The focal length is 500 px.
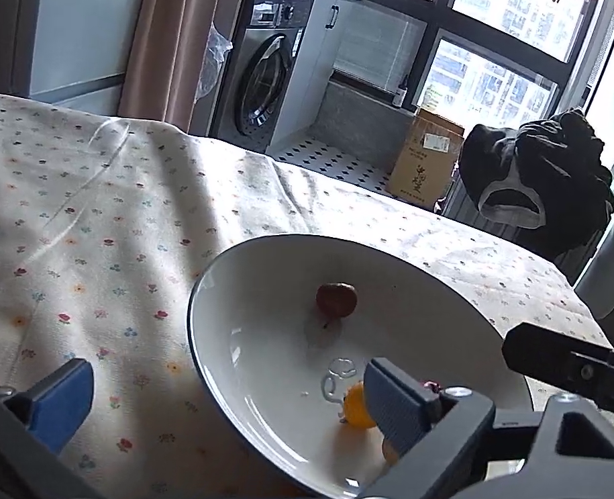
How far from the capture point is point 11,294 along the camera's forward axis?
239mm

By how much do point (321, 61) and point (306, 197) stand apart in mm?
2176

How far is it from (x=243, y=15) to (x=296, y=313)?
56.96 inches

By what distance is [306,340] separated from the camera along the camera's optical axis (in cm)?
29.4

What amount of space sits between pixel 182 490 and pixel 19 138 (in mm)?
355

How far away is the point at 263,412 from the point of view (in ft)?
0.782

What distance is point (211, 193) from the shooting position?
40.0 centimetres

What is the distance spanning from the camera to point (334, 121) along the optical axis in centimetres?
282.0

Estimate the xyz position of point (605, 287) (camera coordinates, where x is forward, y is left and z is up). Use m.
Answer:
(1.210, -0.840, -0.105)

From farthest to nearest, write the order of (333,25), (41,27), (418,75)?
1. (418,75)
2. (333,25)
3. (41,27)

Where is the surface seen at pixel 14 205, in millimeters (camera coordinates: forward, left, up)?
(305, 203, 31)

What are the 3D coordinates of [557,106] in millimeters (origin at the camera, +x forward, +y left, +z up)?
(2398, -1392, 757)

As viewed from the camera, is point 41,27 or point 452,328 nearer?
point 452,328

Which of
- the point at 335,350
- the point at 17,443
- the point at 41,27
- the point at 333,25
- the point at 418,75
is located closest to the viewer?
the point at 17,443

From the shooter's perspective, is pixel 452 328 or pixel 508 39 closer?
pixel 452 328

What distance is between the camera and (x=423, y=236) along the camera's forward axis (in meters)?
0.492

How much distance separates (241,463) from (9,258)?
18.1 cm

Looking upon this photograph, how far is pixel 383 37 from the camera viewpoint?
2.677 meters

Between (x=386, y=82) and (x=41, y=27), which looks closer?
(x=41, y=27)

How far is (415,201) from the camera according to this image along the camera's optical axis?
2.502 m

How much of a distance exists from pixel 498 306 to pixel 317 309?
0.199 meters

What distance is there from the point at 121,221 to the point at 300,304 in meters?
0.141

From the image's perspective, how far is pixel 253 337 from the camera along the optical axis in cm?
27.5
